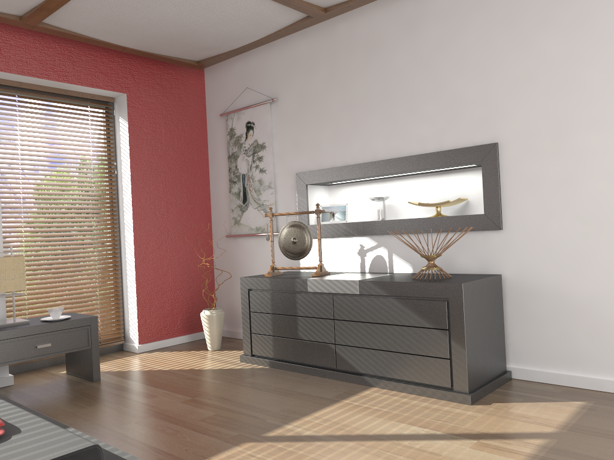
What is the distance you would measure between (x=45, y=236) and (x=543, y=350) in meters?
3.46

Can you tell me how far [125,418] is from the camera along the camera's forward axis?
107 inches

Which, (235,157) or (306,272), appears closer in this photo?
(306,272)

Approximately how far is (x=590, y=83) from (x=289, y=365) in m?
2.40

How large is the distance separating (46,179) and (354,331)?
2.57 m

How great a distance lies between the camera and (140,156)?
4380 millimetres

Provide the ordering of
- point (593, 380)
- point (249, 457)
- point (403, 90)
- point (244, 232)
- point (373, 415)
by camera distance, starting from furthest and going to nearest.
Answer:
1. point (244, 232)
2. point (403, 90)
3. point (593, 380)
4. point (373, 415)
5. point (249, 457)

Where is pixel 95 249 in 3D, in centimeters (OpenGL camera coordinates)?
(-169, -16, -426)

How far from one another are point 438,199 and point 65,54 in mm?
2927

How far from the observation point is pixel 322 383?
10.4 feet

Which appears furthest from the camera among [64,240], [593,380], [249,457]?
[64,240]

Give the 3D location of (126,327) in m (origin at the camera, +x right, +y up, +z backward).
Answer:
(-1.50, -0.81, -4.42)

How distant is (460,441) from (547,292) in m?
1.14

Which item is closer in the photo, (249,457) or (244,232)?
(249,457)

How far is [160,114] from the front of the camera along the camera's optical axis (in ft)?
14.9

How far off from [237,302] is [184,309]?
0.46m

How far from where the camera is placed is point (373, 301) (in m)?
3.04

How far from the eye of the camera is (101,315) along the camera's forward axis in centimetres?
426

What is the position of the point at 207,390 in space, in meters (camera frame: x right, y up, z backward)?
(-0.58, -0.95, -3.13)

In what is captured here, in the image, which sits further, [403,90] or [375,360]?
[403,90]

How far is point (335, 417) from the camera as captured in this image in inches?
101

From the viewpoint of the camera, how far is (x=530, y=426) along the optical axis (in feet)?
7.68

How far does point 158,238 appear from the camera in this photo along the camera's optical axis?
14.7 feet
